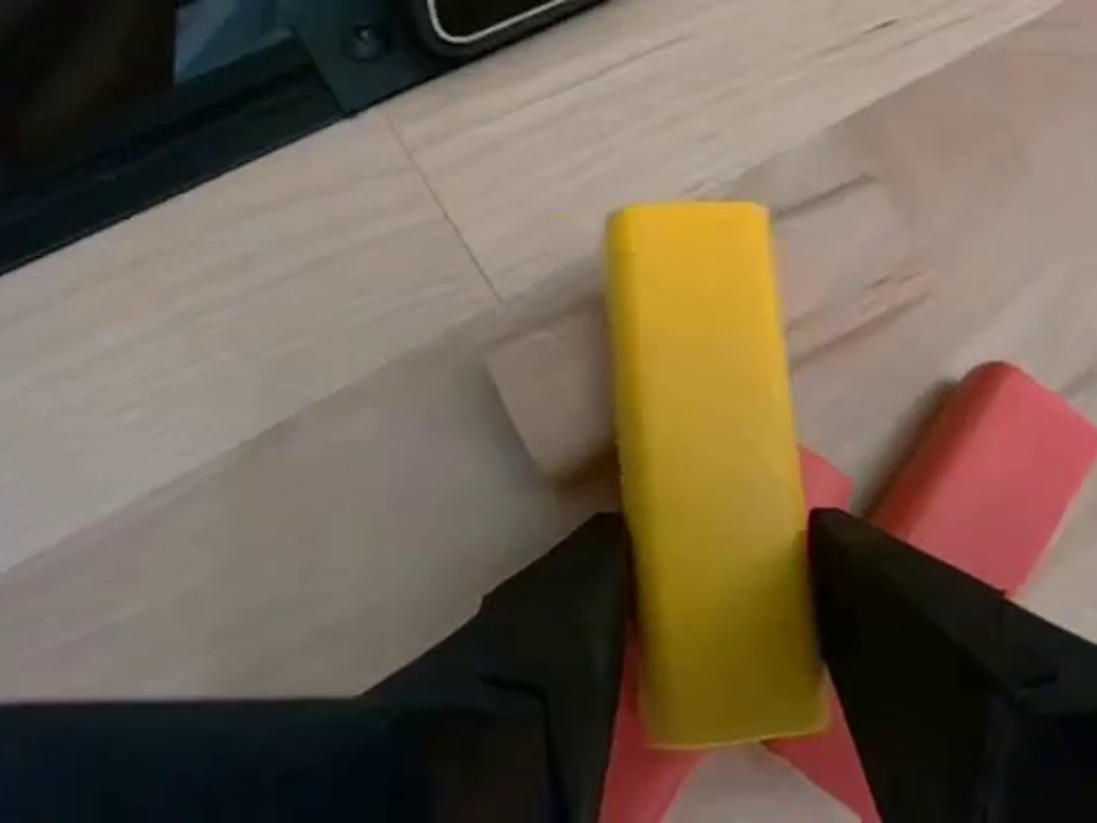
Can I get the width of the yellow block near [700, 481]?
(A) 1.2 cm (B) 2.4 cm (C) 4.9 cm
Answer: B
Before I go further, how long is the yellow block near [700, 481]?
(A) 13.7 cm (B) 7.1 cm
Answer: B
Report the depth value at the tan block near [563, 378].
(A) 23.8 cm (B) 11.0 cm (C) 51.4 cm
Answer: B
